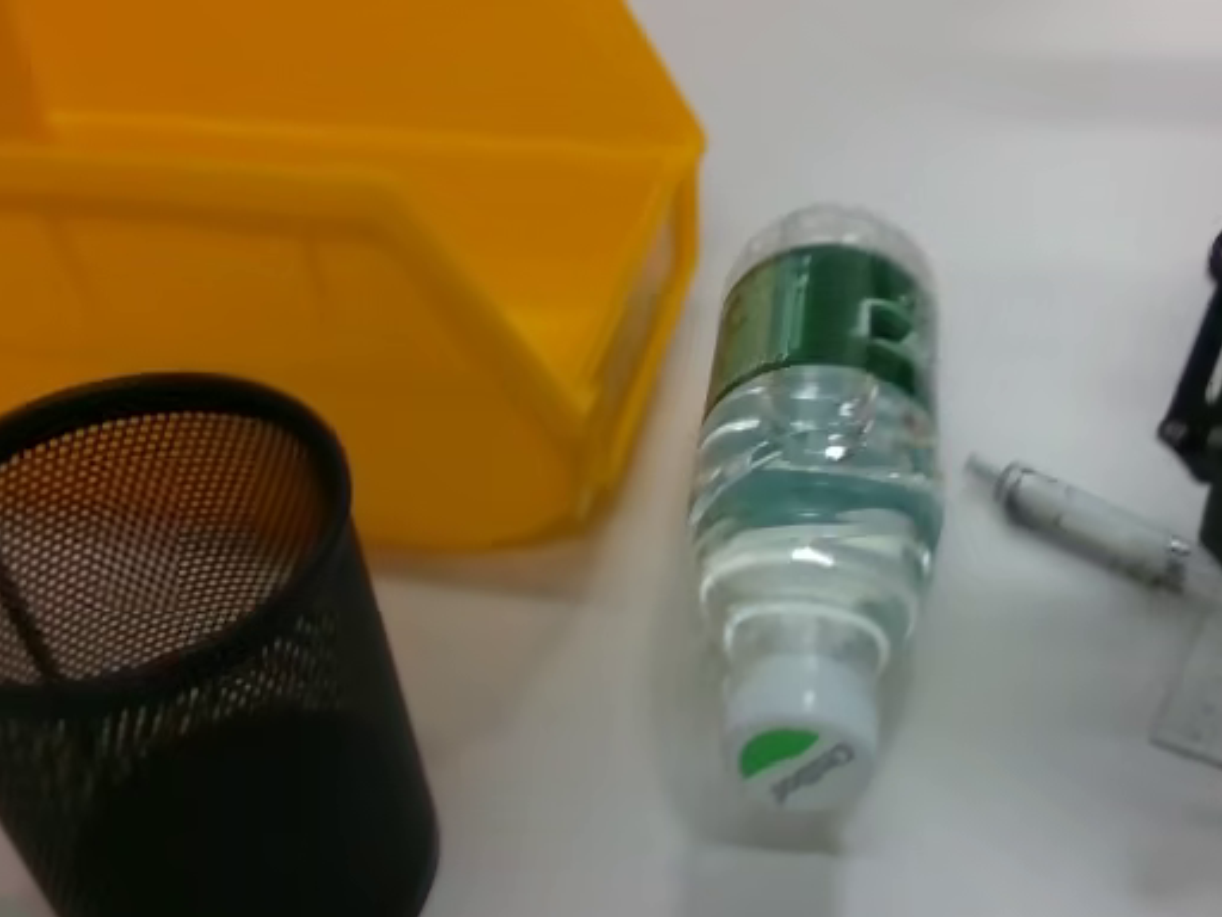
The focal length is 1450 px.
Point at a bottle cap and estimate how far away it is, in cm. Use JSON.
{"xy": [805, 722], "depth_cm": 28.7}
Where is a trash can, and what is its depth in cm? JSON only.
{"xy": [125, 607], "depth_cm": 29.6}
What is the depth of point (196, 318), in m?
0.34
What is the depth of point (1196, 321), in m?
0.45
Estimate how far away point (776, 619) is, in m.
0.30
